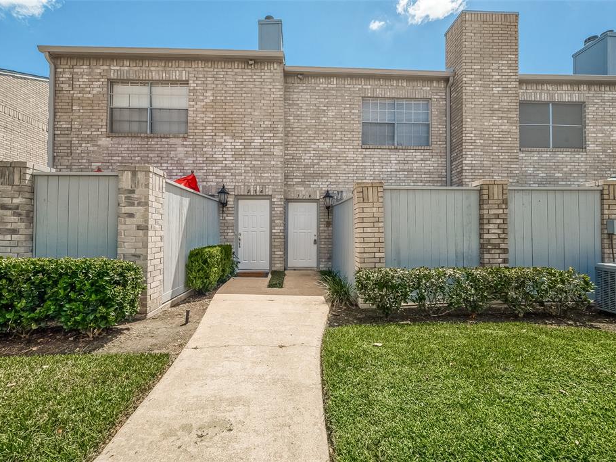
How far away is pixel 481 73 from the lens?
32.2ft

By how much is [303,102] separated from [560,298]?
8013 mm

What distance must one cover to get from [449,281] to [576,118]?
9.19m

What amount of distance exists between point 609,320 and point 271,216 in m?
7.36

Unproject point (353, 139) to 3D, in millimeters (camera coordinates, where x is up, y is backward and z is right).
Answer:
(2788, -10198, 1373)

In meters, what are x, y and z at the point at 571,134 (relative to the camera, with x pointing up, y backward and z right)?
(3.04, -10.70, 8.25)

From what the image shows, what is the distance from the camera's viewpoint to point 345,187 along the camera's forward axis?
33.2ft

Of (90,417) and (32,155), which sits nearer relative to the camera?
(90,417)

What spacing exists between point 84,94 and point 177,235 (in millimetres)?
6322

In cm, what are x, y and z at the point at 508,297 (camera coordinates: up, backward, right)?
(-100, -513, 303)

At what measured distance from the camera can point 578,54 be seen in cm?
1197

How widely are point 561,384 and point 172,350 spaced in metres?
3.87

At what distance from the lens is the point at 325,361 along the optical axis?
3.48 m

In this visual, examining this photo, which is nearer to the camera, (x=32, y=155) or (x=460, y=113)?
(x=460, y=113)

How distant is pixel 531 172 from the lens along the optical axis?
10400 mm

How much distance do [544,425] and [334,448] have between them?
4.88 feet

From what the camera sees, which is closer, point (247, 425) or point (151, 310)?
point (247, 425)

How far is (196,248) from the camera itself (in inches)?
274

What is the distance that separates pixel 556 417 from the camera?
2472 mm

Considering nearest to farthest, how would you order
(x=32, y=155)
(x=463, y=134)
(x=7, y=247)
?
(x=7, y=247) → (x=463, y=134) → (x=32, y=155)

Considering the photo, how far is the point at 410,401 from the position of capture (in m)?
2.66

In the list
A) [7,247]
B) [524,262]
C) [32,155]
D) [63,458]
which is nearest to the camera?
[63,458]

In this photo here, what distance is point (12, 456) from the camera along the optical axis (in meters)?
1.98
